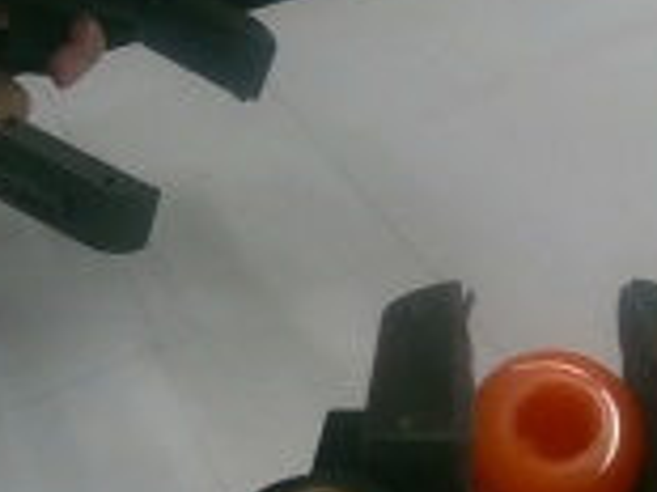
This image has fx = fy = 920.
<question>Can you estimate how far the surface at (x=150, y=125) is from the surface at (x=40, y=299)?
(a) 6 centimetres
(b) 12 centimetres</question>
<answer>b</answer>
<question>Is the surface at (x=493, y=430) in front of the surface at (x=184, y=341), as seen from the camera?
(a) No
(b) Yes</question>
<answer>b</answer>
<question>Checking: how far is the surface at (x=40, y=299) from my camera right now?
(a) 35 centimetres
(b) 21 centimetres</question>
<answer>a</answer>
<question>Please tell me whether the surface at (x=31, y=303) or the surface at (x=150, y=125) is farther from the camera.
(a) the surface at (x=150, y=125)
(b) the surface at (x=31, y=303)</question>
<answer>a</answer>
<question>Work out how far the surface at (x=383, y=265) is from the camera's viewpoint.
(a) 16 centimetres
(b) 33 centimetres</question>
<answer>b</answer>
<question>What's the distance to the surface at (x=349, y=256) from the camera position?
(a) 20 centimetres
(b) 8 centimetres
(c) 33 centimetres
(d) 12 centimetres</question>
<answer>c</answer>
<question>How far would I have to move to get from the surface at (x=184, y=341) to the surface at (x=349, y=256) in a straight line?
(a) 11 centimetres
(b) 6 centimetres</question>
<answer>b</answer>
